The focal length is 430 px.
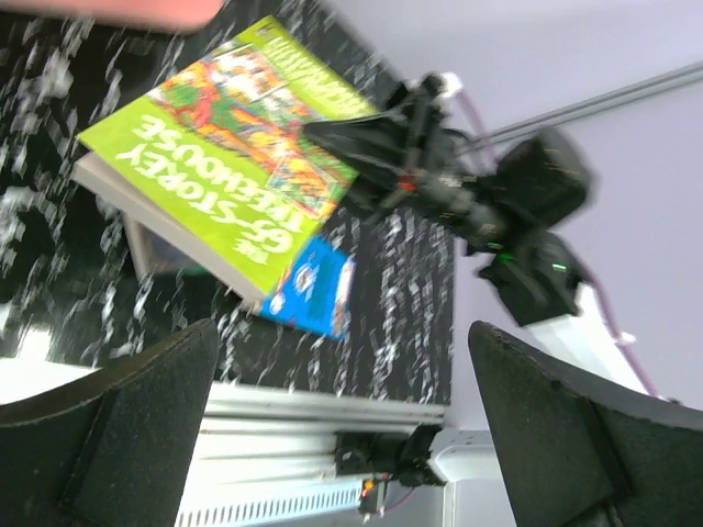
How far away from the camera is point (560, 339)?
0.393 m

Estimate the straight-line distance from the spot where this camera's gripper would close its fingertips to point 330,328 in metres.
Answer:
0.533

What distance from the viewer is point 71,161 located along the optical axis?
1.472ft

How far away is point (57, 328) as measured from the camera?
422 millimetres

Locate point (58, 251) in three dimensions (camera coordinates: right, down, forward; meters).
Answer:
(-0.299, -0.016, 0.430)

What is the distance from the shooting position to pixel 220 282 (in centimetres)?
56.7

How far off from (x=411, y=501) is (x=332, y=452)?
259 mm

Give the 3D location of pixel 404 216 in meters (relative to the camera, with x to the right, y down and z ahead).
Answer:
(0.111, -0.109, 0.925)

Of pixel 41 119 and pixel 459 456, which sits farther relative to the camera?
pixel 459 456

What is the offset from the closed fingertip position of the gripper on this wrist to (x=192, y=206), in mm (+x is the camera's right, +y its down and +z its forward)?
(-91, -54, 97)

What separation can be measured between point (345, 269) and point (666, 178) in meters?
0.683

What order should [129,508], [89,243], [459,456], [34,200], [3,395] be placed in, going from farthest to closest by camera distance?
[459,456]
[89,243]
[34,200]
[3,395]
[129,508]

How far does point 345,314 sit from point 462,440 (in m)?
0.272

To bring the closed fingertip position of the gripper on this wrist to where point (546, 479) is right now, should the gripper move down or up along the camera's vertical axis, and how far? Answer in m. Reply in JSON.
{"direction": "down", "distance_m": 0.026}

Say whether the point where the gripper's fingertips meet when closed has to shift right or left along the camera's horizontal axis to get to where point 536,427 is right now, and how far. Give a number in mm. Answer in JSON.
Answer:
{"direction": "right", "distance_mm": 43}

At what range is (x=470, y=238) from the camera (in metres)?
0.385

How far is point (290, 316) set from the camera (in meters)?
0.591

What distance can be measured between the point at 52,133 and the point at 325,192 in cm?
33.4

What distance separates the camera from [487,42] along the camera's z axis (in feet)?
2.810

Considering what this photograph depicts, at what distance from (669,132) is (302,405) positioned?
2.953 feet

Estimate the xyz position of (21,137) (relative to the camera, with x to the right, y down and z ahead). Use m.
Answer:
(-0.327, -0.128, 0.418)

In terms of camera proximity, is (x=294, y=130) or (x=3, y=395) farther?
(x=3, y=395)

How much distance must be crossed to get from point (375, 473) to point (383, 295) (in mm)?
319

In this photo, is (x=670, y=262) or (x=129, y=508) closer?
(x=129, y=508)

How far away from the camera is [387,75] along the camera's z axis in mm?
941

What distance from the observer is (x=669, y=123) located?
87.1 cm

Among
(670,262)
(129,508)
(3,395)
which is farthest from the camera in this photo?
(670,262)
